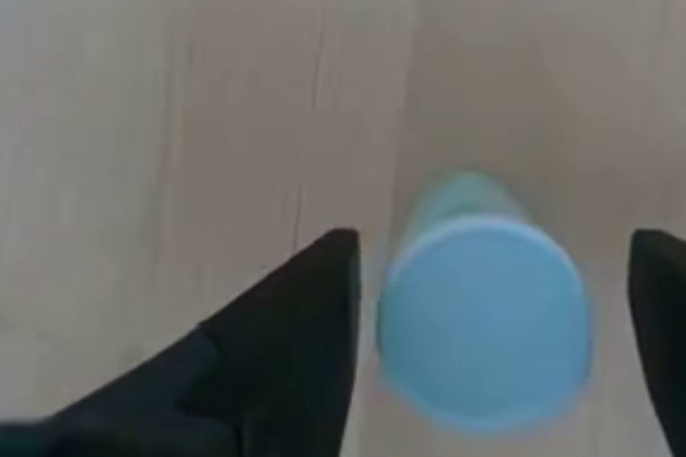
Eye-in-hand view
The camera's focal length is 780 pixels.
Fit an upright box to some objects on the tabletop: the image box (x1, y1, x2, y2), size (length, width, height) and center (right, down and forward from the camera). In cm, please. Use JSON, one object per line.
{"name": "light blue cylinder", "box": [378, 171, 592, 433], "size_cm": [2.6, 2.4, 6.5], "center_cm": [2.0, 0.5, 12.1]}

